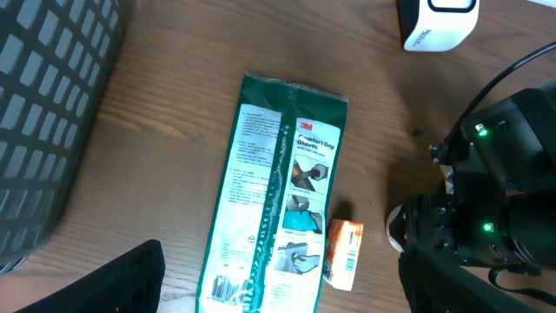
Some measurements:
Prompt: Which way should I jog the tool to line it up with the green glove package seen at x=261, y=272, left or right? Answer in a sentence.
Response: The lateral correction needed for the green glove package seen at x=261, y=272 is to the left.

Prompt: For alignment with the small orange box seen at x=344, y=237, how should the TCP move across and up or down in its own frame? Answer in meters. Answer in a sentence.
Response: The sideways and vertical offset from the gripper's axis to the small orange box seen at x=344, y=237 is 0.074 meters right and 0.152 meters down.

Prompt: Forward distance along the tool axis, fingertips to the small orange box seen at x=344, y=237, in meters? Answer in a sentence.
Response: The gripper's remaining advance to be level with the small orange box seen at x=344, y=237 is 0.177 meters.

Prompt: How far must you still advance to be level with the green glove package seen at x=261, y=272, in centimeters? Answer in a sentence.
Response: Counting only the direction the gripper points, the green glove package seen at x=261, y=272 is ahead of the jaw tips by 15.2 centimeters.

